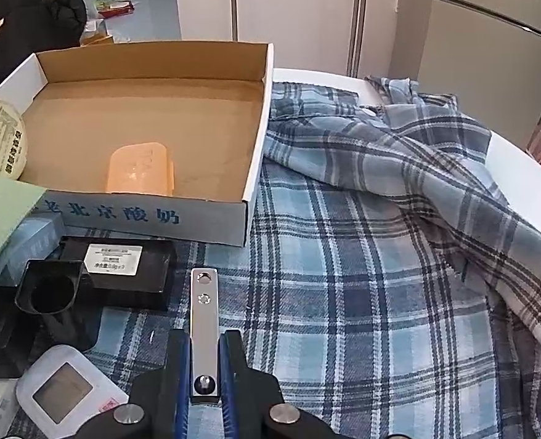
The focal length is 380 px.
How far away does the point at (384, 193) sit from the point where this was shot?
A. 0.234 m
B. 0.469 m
A
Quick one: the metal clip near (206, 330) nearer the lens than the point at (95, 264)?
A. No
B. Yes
B
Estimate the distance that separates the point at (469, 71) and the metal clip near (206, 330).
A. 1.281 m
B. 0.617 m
A
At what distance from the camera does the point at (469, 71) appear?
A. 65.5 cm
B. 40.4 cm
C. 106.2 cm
C
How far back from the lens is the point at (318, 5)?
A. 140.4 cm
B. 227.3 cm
A
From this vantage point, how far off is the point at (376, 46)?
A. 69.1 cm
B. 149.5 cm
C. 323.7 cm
B
